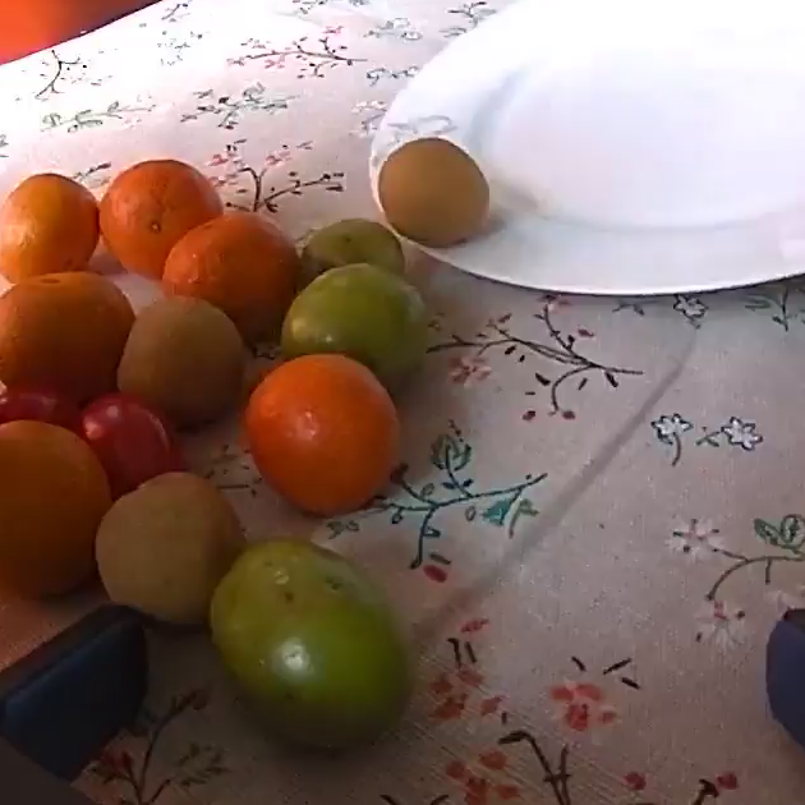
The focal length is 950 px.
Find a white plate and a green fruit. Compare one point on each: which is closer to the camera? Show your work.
White plate: pixel (674, 124), depth ~ 26.2 cm
Green fruit: pixel (309, 642), depth ~ 13.1 cm
Compare the depths: 13.1 < 26.2
Closer to the camera: green fruit
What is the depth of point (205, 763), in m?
0.137
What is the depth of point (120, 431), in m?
0.174
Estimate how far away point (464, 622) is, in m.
0.159
